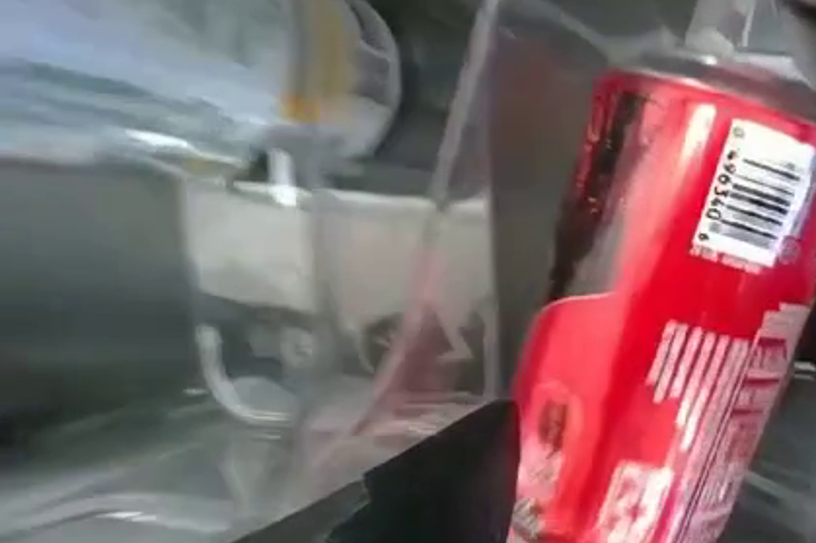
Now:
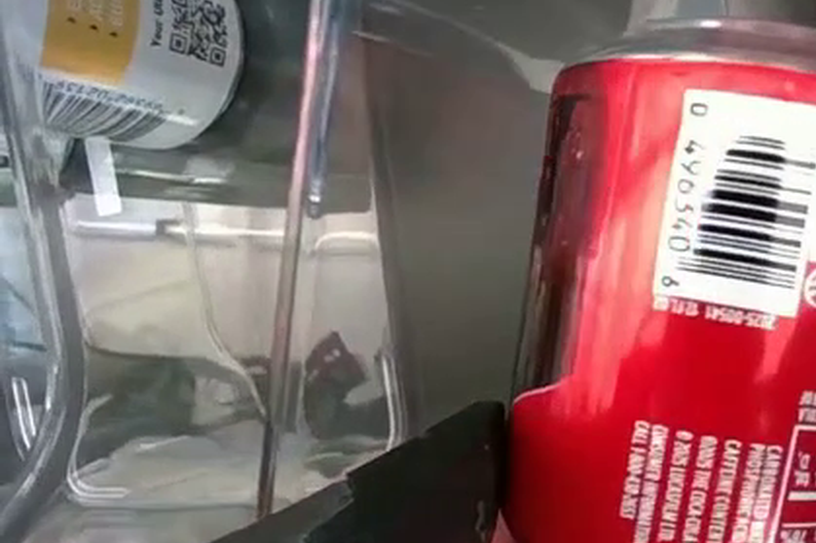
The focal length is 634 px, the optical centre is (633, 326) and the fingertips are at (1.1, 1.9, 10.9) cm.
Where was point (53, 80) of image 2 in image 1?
[286, 126]
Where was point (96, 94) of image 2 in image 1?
[311, 129]
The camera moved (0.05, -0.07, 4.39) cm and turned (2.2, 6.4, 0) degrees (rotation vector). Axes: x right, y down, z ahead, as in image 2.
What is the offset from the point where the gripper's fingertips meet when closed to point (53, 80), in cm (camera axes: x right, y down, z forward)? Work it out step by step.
In image 1: (286, 126)
Lens distortion: small
Without the rotation = (286, 126) rotated by (-2.2, -6.4, 0) degrees = (192, 139)
Shift in x = 192 - 53 = 139 px
Pixels from centre = 192 - 633 = -441 px
Depth = (focal length * move right - pixels from centre * move ahead) / shift = (634 * 0.05 - (-441) * 4.39) / 139 = (31.7 - (-1935.99)) / 139 = 1967.69 / 139 = 14.2 cm
Right of the camera ~ -13.2 cm
Down from the camera ~ -5.6 cm
From the fingertips = (right, down, depth) - fingertips = (-13.2, -5.6, 14.2) - (1.1, 1.9, 10.9) = (-14.3, -7.5, 3.3) cm
Between the fingers? no
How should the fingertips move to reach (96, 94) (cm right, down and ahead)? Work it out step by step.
In image 1: (311, 129)
Lens distortion: small
Without the rotation = (311, 129) rotated by (-2.2, -6.4, 0) degrees = (221, 143)
Shift in x = 221 - 96 = 125 px
Pixels from centre = 221 - 633 = -412 px
Depth = (focal length * move right - pixels from centre * move ahead) / shift = (634 * 0.05 - (-412) * 4.39) / 125 = (31.7 - (-1808.68)) / 125 = 1840.38 / 125 = 14.7 cm
Right of the camera ~ -12.6 cm
Down from the camera ~ -5.5 cm
From the fingertips = (right, down, depth) - fingertips = (-12.6, -5.5, 14.7) - (1.1, 1.9, 10.9) = (-13.7, -7.4, 3.8) cm
Between the fingers? no
